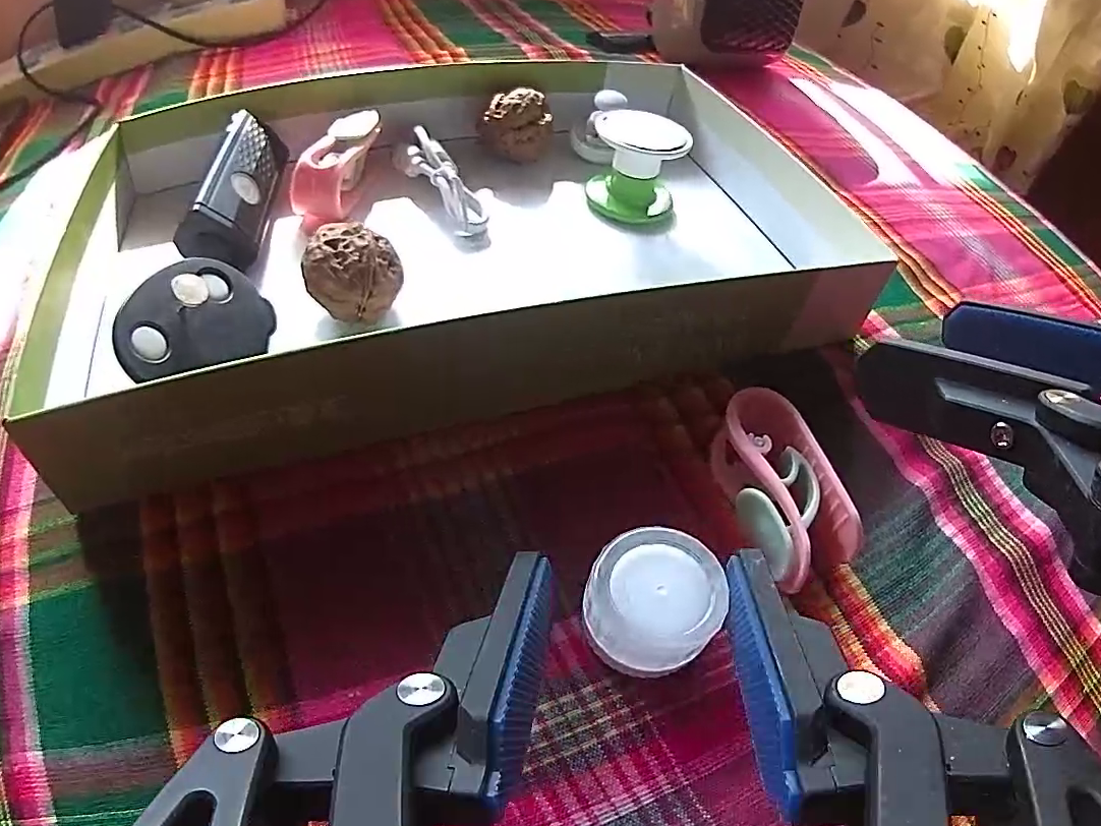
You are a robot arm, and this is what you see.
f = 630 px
### Which side edge of the frame is the pink clip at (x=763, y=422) closest to: left or right?
(a) right
(b) left
a

### In a list sorted by decreasing x-coordinate, would an object exactly at the image centre come after or before the pink clip?
(a) before
(b) after
b

